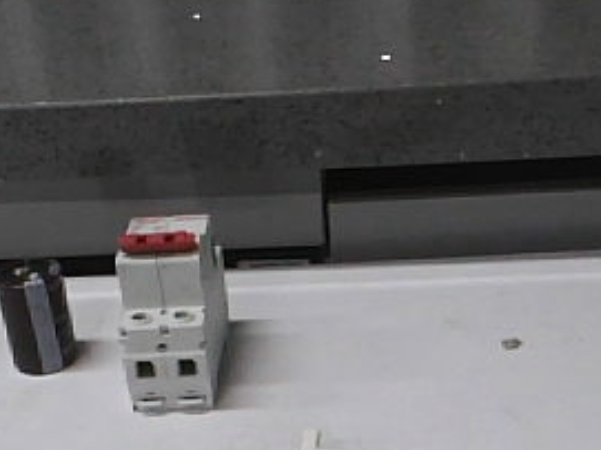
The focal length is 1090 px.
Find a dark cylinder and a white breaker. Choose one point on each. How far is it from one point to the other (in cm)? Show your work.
Dark cylinder: at (27, 284), depth ≈ 48.2 cm
White breaker: at (169, 260), depth ≈ 44.6 cm
Gap in the image plane ≈ 6.7 cm
Depth gap = 48.2 − 44.6 = 3.6 cm
Distance = √(gap in the image plane² + depth gap²) = √(6.7² + 3.6²) = 7.6 cm
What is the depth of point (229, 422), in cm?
45.8
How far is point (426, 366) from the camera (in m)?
0.483
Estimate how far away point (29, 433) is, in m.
0.462
